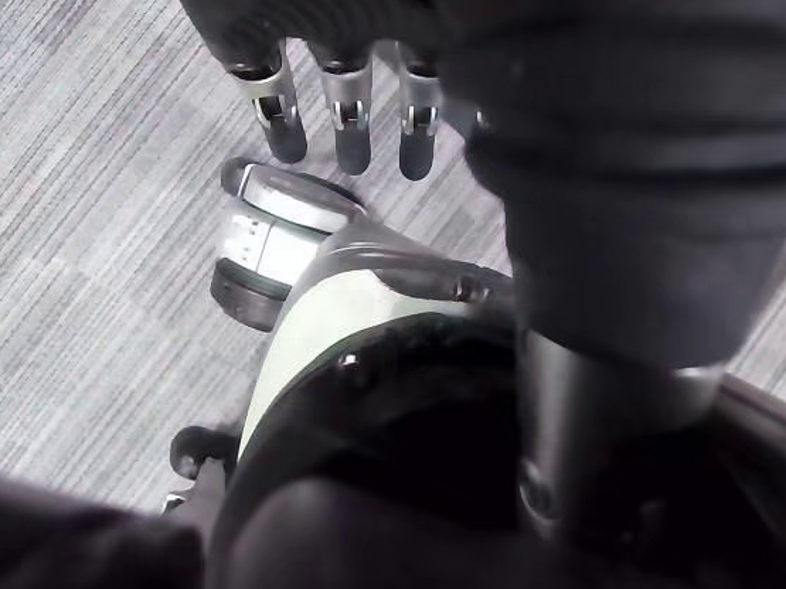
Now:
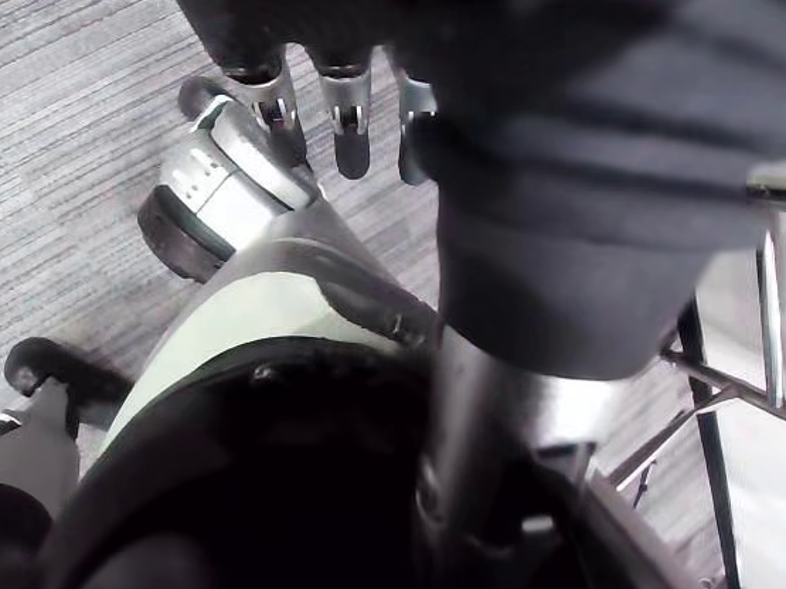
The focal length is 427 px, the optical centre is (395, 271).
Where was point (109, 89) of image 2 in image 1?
[168, 201]
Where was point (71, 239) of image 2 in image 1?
[184, 337]
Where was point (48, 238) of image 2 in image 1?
[166, 342]
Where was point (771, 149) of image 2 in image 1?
on the gripper
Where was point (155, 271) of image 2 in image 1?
[256, 340]
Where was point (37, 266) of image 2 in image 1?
[166, 368]
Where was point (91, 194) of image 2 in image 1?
[185, 293]
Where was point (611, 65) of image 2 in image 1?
on the gripper
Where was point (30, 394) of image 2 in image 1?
[195, 477]
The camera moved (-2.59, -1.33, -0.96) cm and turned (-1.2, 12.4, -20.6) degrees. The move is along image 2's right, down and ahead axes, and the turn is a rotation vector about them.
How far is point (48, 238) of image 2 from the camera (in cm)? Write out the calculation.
Match in image 1: (166, 342)
Lens distortion: small
Without the rotation = (166, 342) rotated by (1.2, -12.4, 20.6) degrees = (20, 227)
Parallax in x = 20 - 48 = -28 px
Pixels from centre = 20 - 395 = -375 px
Depth = (focal length × move right - pixels from centre × move ahead) / parallax = (427 × (-2.59) - (-375) × (-0.96)) / (-28) = (-1105.93 - 360) / (-28) = -1465.93 / (-28) = 52.4 cm
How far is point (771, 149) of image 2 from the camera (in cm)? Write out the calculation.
Match in image 1: it moves with the camera, so can't triangulate
Depth by eye ≈ 5.7 cm
